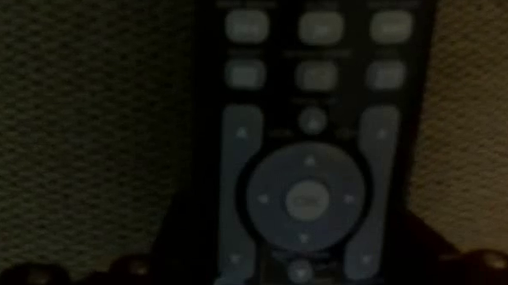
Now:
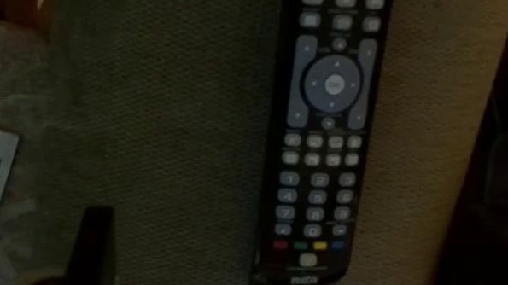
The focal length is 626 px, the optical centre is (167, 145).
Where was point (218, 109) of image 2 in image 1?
[122, 234]
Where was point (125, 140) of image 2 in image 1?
out of view
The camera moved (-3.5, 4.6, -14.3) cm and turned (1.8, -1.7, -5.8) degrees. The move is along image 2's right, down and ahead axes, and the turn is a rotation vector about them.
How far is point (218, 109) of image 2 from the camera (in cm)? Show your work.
In image 1: (122, 234)
Lens distortion: small
Corrected for the turn = (122, 234) rotated by (-1.8, 1.7, 5.8) degrees = (131, 250)
Shift in y = 250 − 109 = 141 px
Pixels from centre = 250 − 145 = 105 px
Depth = (focal length × move down − pixels from centre × move ahead) ÷ shift = (626 × 4.6 − 105 × (-14.3)) ÷ 141 = (2879.6 − (-1501.5)) ÷ 141 = 4381.1 ÷ 141 = 31.1 cm
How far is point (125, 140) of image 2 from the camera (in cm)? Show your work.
In image 1: out of view, so can't triangulate
Estimated depth ≈ 32.7 cm
